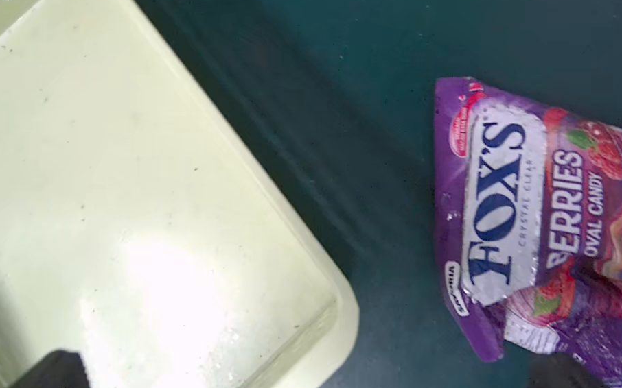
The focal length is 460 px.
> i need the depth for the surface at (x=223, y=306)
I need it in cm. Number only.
26.6
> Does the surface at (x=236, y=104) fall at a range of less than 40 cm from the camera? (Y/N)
Y
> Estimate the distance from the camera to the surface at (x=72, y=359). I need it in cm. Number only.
9.7
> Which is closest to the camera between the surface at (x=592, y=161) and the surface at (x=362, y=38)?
surface at (x=592, y=161)
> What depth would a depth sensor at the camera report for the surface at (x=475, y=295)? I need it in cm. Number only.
21.5
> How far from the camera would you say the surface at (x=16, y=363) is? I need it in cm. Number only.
28.1
